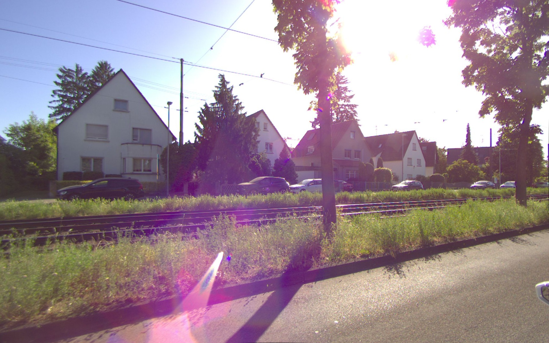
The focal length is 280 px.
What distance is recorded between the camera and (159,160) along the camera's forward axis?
75.8 ft

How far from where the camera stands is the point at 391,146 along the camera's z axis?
50549 mm

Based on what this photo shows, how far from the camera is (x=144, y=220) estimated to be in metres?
9.12

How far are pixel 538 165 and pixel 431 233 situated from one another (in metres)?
74.9

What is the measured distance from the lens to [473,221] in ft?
24.7

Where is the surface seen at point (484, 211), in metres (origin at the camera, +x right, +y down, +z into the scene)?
(5.63, 0.99, 7.61)

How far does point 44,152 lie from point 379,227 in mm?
41023

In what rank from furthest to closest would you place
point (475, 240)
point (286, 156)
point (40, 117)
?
1. point (40, 117)
2. point (286, 156)
3. point (475, 240)

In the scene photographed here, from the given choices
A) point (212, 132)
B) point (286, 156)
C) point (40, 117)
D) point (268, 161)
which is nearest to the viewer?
point (212, 132)

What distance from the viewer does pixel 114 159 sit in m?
26.0

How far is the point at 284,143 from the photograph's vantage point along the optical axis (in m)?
31.4

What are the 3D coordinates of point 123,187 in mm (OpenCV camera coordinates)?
(-9460, 858, 17422)

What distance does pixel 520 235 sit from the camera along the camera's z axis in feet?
23.7

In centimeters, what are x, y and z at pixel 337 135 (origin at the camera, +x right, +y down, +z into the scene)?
(868, -522, 4012)

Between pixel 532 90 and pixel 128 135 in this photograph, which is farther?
pixel 128 135

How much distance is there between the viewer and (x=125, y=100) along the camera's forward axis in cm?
2661

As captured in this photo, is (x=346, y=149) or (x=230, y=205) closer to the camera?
(x=230, y=205)

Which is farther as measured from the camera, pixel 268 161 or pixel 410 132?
pixel 410 132

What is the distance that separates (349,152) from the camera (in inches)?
1624

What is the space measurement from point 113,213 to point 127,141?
17.0 meters

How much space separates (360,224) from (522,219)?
6113 millimetres

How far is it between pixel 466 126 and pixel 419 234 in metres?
77.0

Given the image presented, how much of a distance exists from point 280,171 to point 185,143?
10759 millimetres
